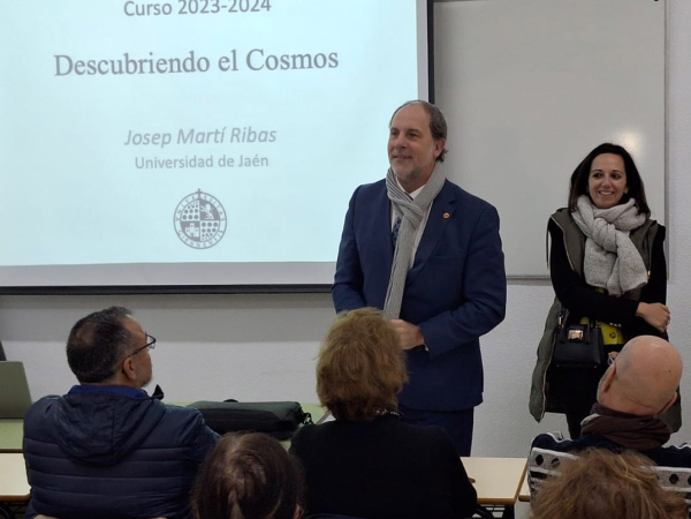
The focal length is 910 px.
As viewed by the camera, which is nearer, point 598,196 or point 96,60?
point 598,196

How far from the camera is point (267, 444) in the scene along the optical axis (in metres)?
1.51

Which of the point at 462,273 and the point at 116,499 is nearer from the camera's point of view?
the point at 116,499

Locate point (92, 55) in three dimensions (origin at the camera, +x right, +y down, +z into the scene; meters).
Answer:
(-1.29, -1.04, 4.73)

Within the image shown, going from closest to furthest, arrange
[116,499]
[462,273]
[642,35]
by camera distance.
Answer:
1. [116,499]
2. [462,273]
3. [642,35]

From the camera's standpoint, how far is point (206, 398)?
4816 mm

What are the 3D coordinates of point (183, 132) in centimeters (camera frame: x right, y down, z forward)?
(-82, -65, 468)

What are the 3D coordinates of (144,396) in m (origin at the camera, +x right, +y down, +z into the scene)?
(-0.47, 0.32, 2.16)

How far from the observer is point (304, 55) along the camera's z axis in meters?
4.52

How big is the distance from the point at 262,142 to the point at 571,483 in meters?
3.60

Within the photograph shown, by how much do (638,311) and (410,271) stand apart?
0.88 m

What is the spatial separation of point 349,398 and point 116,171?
3.07 meters

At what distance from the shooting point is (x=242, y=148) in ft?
15.2

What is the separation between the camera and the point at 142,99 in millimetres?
4696

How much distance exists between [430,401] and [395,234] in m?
0.55

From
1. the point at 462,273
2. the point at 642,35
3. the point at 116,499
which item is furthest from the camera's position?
the point at 642,35

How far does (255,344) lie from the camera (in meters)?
4.73

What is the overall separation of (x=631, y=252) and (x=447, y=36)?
166 cm

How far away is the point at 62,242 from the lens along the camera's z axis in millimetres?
4831

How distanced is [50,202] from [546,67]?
2614 mm

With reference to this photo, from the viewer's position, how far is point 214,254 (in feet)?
15.3

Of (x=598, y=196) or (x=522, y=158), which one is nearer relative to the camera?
(x=598, y=196)

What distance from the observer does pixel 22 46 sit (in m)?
4.79
